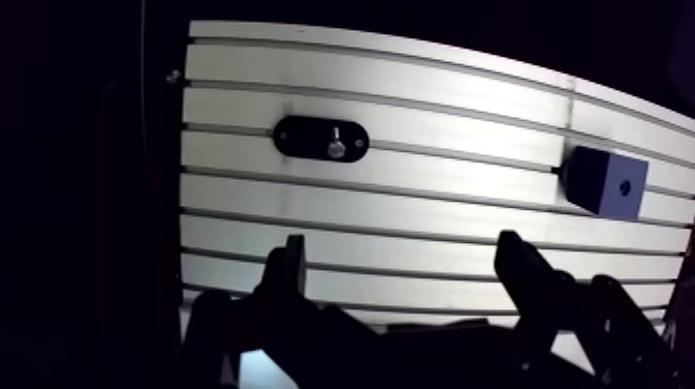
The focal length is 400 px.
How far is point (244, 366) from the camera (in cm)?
48.5
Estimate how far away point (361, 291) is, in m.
0.476
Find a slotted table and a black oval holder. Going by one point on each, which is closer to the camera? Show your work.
Slotted table: at (414, 270), depth ~ 47.3 cm
Black oval holder: at (299, 138), depth ~ 42.2 cm
Depths: 42.2 < 47.3
Closer to the camera: black oval holder
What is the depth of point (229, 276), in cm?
46.9
